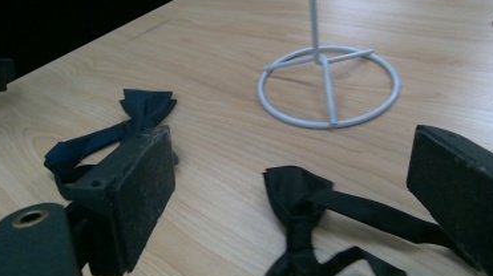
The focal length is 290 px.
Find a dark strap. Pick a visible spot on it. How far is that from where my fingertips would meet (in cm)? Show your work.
Where the fingertips would meet: at (290, 142), depth: about 11.2 cm
Dark strap: at (148, 105), depth: about 28.3 cm
Forward = object depth - fingertip depth = 28.3 - 11.2 = 17.1 cm
Right of the fingertips: about -12.6 cm
Down from the fingertips: about -2.6 cm
Distance = sqrt(forward^2 + right^2 + down^2) = sqrt(17.1^2 + (-12.6)^2 + (-2.6)^2) = 21.4 cm
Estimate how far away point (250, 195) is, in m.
0.204
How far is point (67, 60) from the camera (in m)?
0.433
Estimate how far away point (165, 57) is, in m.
0.387
